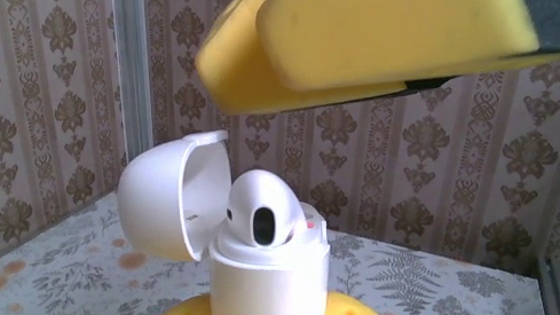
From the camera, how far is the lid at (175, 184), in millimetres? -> 70 millimetres
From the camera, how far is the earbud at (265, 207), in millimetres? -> 71 millimetres
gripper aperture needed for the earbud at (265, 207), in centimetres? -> 1.2 centimetres
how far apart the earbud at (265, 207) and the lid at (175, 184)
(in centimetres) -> 1.4 centimetres
